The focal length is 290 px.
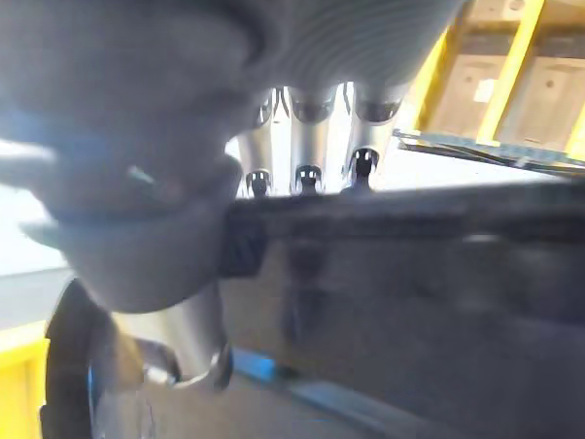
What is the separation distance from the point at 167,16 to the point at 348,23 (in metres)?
0.030

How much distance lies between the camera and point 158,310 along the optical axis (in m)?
0.062

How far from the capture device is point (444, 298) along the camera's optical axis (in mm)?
61

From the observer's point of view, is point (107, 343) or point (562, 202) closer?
point (562, 202)

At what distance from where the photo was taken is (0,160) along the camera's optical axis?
40 mm

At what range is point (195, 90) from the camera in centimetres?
4.2

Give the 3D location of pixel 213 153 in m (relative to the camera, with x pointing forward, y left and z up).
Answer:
(0.052, 0.014, 0.011)

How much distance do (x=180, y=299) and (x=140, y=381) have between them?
12.9 cm

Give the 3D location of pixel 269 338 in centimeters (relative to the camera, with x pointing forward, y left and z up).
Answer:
(7.3, 0.6, -3.0)

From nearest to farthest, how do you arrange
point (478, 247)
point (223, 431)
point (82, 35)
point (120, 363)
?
point (82, 35), point (478, 247), point (223, 431), point (120, 363)

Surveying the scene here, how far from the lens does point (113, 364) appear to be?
13.5 cm

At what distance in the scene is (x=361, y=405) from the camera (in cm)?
6.8

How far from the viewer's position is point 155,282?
0.058 m

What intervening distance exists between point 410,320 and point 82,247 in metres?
0.065

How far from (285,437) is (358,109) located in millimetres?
97

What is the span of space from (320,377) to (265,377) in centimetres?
1.5

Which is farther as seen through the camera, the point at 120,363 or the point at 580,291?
the point at 120,363

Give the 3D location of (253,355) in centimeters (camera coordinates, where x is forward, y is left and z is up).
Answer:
(7.5, 1.0, -3.6)

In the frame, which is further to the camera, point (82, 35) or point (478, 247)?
point (478, 247)

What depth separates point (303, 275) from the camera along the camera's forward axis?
0.222ft

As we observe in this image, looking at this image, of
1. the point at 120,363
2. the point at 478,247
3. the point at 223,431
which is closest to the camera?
the point at 478,247

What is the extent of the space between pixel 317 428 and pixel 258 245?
0.049m

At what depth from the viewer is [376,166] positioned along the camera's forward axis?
0.110 metres
